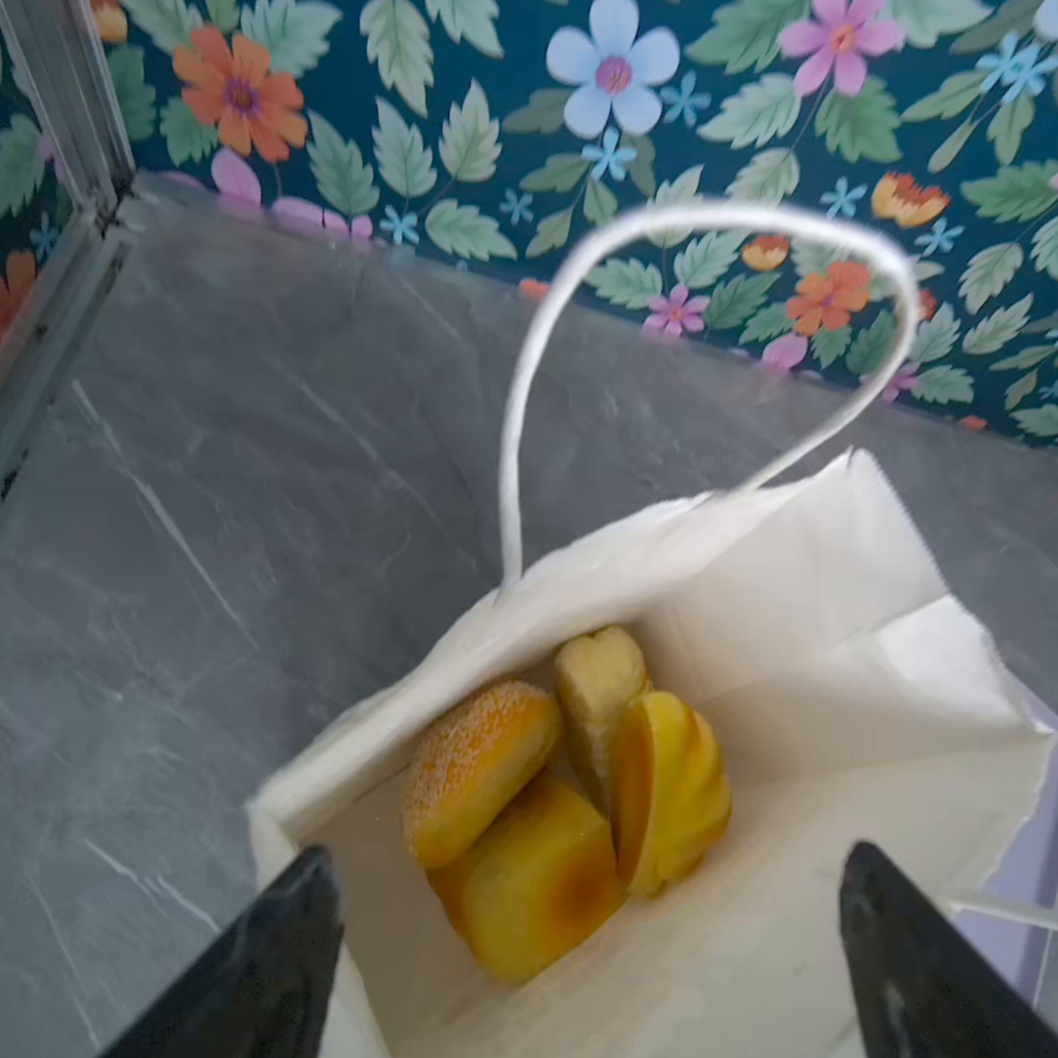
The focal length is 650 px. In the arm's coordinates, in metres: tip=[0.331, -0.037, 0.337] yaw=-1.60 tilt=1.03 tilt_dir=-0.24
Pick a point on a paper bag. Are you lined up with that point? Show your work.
Paper bag: pixel (793, 617)
Spot straight below the gripper: (395, 912)
Error right in the image ≈ 0.130 m
Error up in the image ≈ 0.096 m
Image right, in the arm's axes = (cos(yaw), sin(yaw)) = (cos(-1.60), sin(-1.60)) = (-0.029, -1.000)
Image up, in the arm's axes = (-sin(yaw), cos(yaw)) = (1.000, -0.029)
Move = error right × image right + error up × image up = 0.130 × (-0.029, -1.000) + 0.096 × (1.000, -0.029) = (0.092, -0.133) m
Goal = tip + move = (0.331, -0.037) + (0.092, -0.133) = (0.423, -0.170) m
Length of the move = √(0.092² + (-0.133)²) = 0.162 m
Lined up (within 0.02 m)? 0.162 ≥ 0.02, so no
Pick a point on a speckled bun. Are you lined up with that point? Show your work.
Speckled bun: pixel (481, 752)
Spot straight below the gripper: (395, 912)
Error right in the image ≈ 0.021 m
Error up in the image ≈ 0.060 m
Image right, in the arm's axes = (cos(yaw), sin(yaw)) = (cos(-1.60), sin(-1.60)) = (-0.029, -1.000)
Image up, in the arm's axes = (-sin(yaw), cos(yaw)) = (1.000, -0.029)
Move = error right × image right + error up × image up = 0.021 × (-0.029, -1.000) + 0.060 × (1.000, -0.029) = (0.059, -0.023) m
Goal = tip + move = (0.331, -0.037) + (0.059, -0.023) = (0.390, -0.060) m
Length of the move = √(0.059² + (-0.023)²) = 0.063 m
Lined up (within 0.02 m)? 0.063 ≥ 0.02, so no
